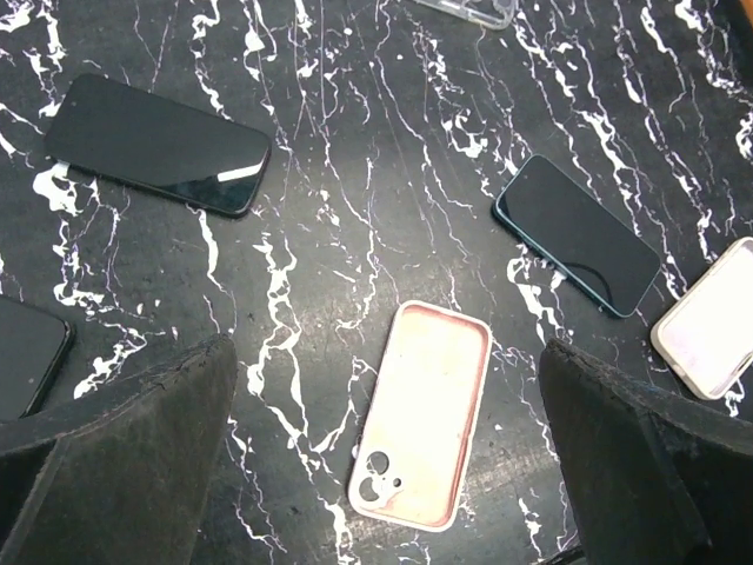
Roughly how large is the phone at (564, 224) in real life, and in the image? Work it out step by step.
Real span ≈ 14.9 cm
Opposite edges: (511, 180), (647, 292)
Apparent span = √((647 - 511)² + (292 - 180)²) = 176 px
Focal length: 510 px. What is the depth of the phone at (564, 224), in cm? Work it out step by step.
Distance = focal length · real span / apparent span = 510 · 14.9 / 176 = 43.2 cm
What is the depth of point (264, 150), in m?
0.384
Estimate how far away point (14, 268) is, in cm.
33.4
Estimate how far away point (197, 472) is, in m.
0.119
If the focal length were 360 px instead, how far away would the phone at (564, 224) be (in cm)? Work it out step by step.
Distance = focal length · real span / apparent span = 360 · 14.9 / 176 = 30.5 cm
